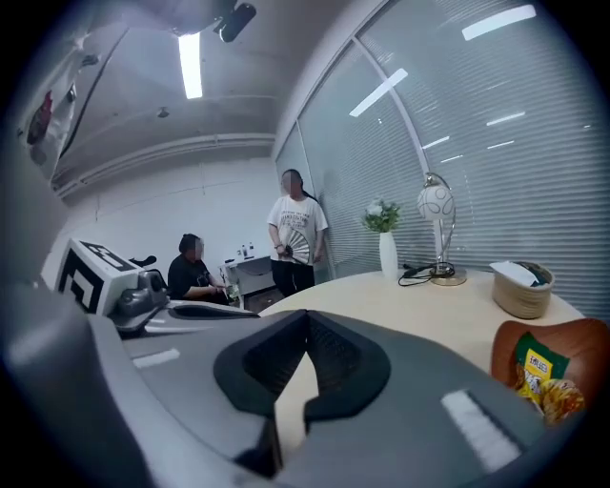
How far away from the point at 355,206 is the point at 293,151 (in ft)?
4.22

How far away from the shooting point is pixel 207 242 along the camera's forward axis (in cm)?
207.9

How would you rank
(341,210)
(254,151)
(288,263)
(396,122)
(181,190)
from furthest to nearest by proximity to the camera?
(254,151)
(181,190)
(288,263)
(341,210)
(396,122)

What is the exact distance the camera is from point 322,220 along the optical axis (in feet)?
4.62

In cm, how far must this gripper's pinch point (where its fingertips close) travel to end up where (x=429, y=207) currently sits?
50.4

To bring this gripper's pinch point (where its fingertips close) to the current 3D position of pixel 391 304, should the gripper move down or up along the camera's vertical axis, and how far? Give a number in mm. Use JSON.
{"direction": "down", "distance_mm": 154}

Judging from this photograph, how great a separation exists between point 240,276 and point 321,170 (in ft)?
6.62

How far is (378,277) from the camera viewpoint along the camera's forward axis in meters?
0.63

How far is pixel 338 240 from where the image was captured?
132.9cm

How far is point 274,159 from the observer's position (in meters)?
2.45

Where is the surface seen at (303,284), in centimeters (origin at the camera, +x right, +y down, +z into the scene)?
(-5.1, 46.0, 144.6)

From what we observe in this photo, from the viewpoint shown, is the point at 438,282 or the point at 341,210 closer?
the point at 438,282

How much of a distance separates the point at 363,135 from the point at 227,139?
2175mm

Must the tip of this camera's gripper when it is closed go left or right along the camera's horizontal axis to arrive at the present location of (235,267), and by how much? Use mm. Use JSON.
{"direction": "left", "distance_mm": 1181}

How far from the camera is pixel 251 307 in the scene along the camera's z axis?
2006mm

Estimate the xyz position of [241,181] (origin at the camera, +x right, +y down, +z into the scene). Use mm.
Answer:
(-1211, -1055, 2373)

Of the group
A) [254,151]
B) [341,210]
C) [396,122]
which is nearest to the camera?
[396,122]

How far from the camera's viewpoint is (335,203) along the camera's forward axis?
1.25 meters

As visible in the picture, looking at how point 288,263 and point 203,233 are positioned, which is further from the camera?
point 203,233

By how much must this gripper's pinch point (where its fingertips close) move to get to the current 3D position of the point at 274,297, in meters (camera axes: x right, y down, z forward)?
(-0.568, 0.914, 2.167)

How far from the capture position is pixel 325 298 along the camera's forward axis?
1.809 ft

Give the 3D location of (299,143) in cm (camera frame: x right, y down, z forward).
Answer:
(-10.7, -116.8, 155.8)

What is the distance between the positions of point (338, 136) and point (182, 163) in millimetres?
2723

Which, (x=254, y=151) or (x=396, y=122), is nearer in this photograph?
(x=396, y=122)

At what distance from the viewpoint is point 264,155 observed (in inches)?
100.86

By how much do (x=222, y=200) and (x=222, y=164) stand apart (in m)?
0.71

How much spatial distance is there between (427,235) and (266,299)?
2296mm
